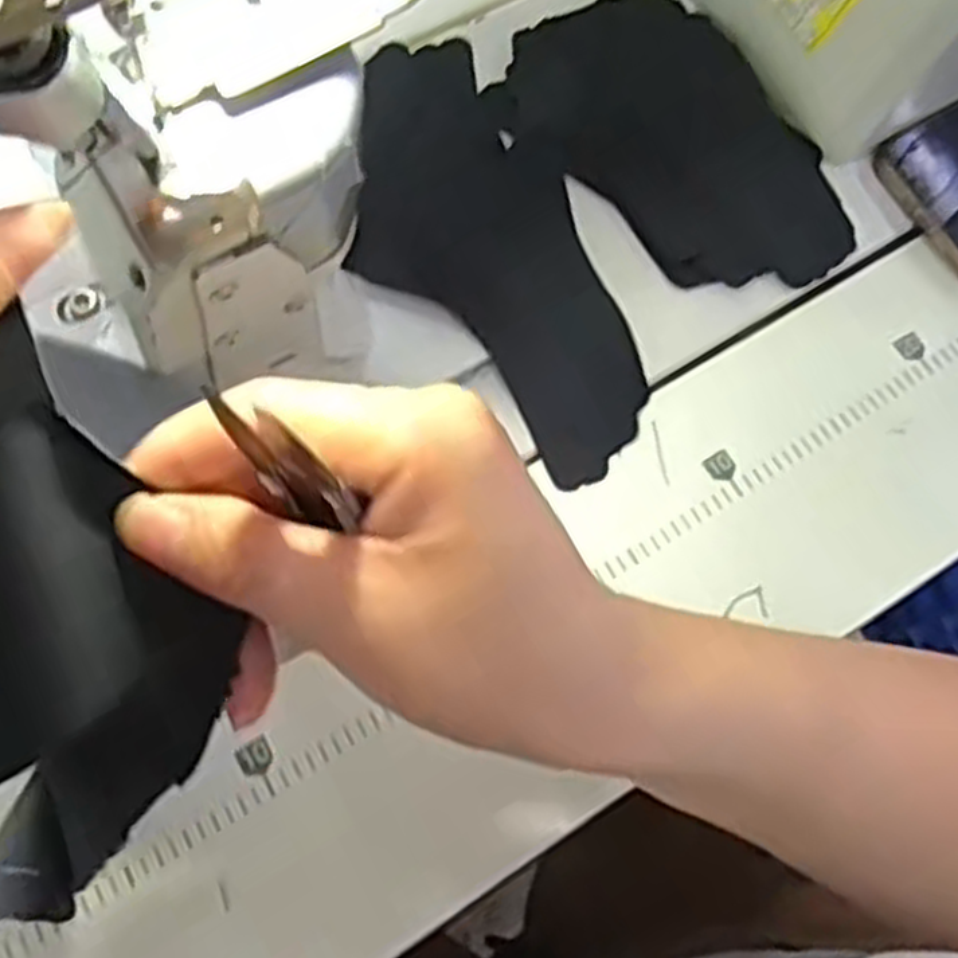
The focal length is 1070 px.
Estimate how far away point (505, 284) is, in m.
0.413
